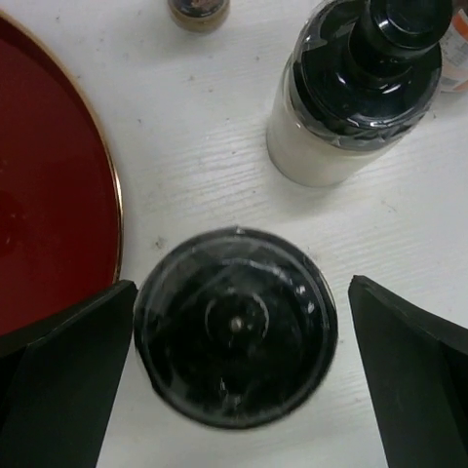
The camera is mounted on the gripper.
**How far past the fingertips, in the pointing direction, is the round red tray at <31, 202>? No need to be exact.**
4 in

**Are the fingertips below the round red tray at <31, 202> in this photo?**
yes

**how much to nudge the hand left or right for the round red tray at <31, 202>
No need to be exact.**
5 in left

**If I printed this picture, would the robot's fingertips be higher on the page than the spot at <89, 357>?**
yes

